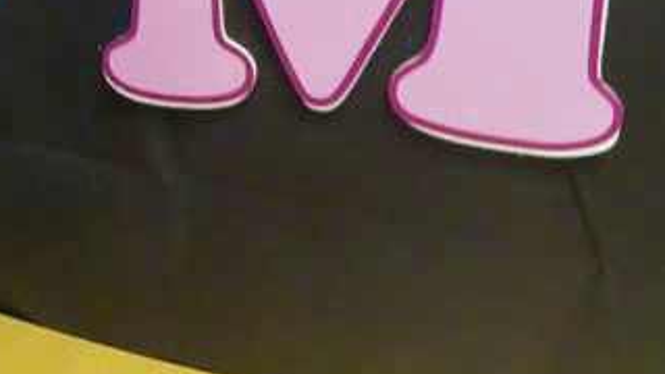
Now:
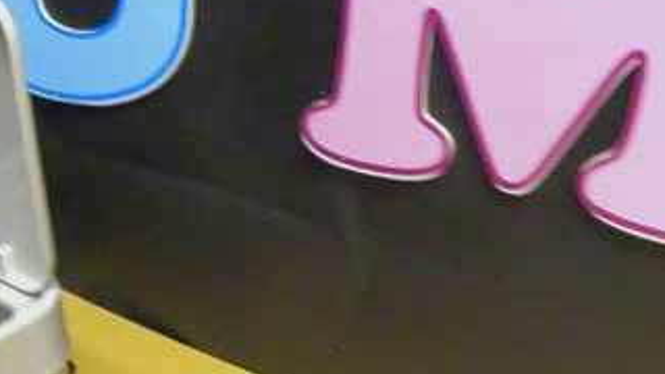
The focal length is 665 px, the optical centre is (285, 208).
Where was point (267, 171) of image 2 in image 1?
[76, 120]
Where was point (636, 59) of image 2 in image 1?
out of view
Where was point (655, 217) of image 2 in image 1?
[473, 119]
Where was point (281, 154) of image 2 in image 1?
[88, 100]
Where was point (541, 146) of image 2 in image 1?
[345, 56]
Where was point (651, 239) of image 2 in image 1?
[473, 145]
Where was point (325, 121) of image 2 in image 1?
[124, 56]
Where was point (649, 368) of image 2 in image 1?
[498, 286]
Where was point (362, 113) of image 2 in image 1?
[161, 43]
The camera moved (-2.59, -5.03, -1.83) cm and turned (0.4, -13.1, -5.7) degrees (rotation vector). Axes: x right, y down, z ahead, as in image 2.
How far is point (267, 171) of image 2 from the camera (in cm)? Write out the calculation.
Same point in image 1: (76, 120)
Lens distortion: too large to triangulate
Estimated depth ≈ 53.7 cm
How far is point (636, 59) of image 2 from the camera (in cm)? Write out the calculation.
Same point in image 1: out of view, so can't triangulate
Estimated depth ≈ 34.8 cm
